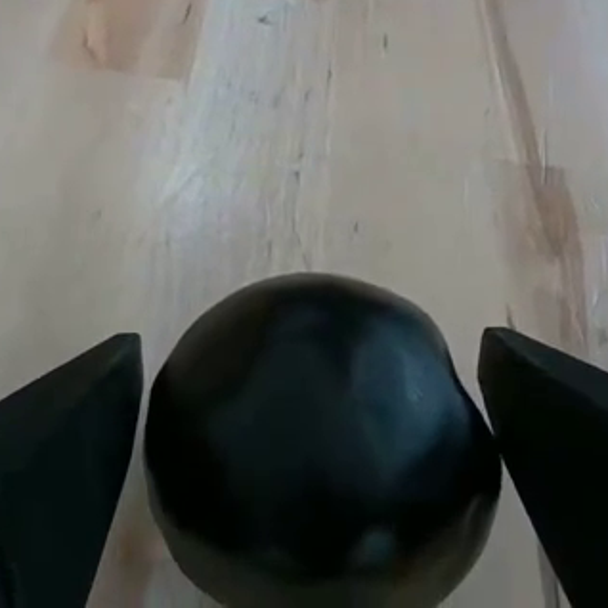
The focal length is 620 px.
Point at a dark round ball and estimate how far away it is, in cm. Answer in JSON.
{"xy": [322, 457], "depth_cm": 8.1}
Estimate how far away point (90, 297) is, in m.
0.142
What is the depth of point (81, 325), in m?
0.138
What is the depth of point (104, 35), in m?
0.191
